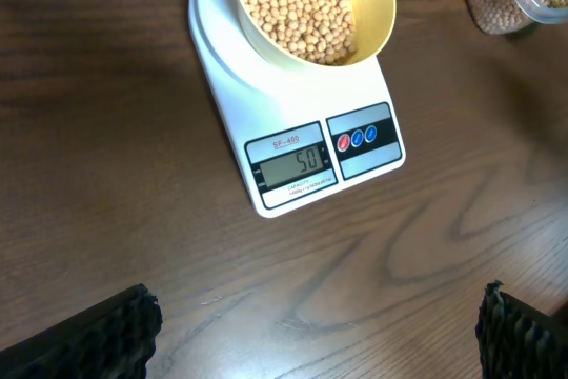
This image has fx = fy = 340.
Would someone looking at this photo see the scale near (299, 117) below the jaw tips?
No.

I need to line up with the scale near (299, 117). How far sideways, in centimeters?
Should be 1.9 cm left.

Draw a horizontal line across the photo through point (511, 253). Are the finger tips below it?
Yes.

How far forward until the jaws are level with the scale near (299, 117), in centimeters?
Looks like 20.8 cm.

